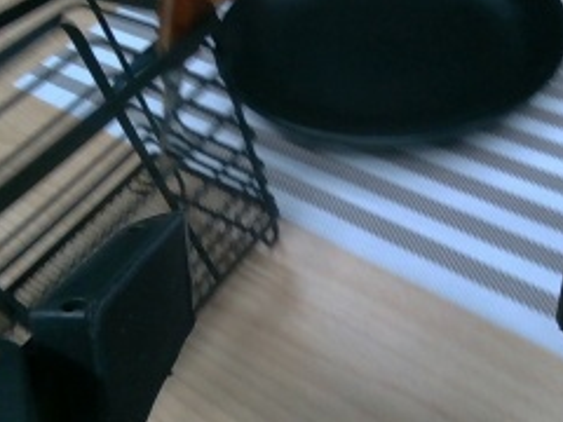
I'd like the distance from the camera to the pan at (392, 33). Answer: 330 mm.
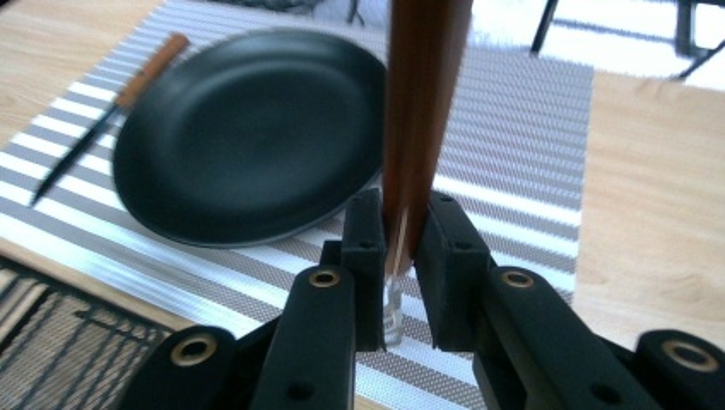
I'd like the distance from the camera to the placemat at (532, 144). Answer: 269 mm.
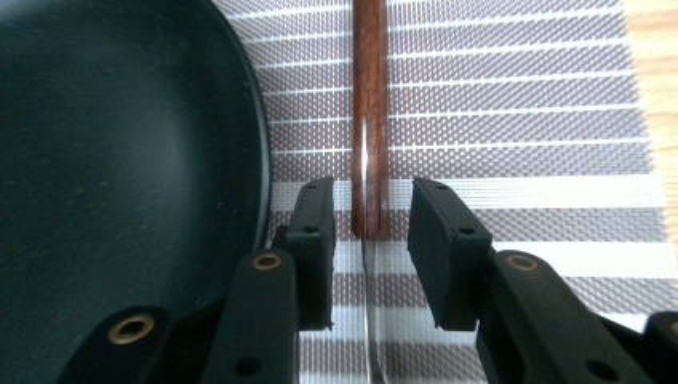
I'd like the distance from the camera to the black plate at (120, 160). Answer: 136 mm.
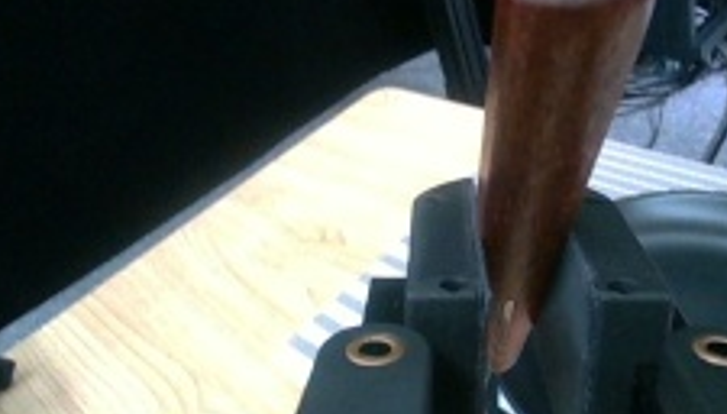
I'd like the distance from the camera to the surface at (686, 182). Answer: 480 mm.
